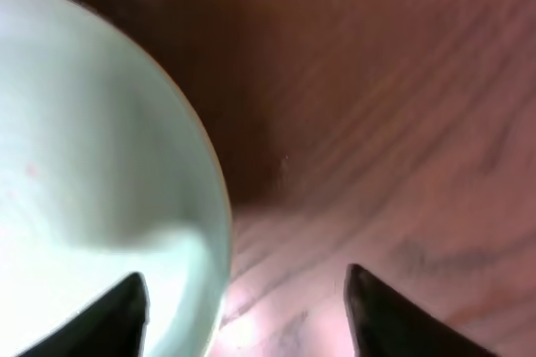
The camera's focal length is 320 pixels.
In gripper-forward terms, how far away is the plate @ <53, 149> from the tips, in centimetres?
5.3
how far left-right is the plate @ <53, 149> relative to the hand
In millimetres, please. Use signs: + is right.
-76
